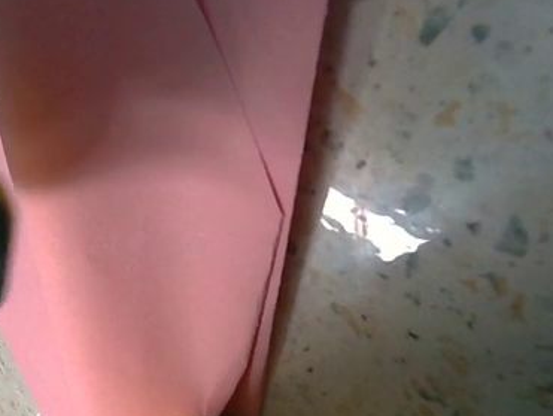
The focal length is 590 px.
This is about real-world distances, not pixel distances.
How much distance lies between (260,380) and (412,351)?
0.079 feet

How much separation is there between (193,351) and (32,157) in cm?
4.3

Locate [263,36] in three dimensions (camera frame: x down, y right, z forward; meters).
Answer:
(-0.019, -0.002, 0.064)

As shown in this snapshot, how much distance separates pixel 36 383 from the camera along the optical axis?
12.7 centimetres

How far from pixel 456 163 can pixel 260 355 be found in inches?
1.48

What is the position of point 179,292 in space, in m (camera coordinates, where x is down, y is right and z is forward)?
(0.012, -0.014, 0.084)

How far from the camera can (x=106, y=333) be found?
9.8 centimetres

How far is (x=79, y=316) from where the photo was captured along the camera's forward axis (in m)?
0.10

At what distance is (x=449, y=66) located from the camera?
5.6 centimetres

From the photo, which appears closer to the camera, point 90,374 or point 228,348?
point 228,348

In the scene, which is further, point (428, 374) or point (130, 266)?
point (130, 266)

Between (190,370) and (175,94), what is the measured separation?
4.2 cm

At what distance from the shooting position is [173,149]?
75 mm

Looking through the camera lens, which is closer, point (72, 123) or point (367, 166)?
point (367, 166)

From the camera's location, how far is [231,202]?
7.3 centimetres

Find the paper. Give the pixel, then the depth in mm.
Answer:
[145, 172], 80 mm

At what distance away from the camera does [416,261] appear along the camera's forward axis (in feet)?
0.21

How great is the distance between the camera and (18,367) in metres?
0.13
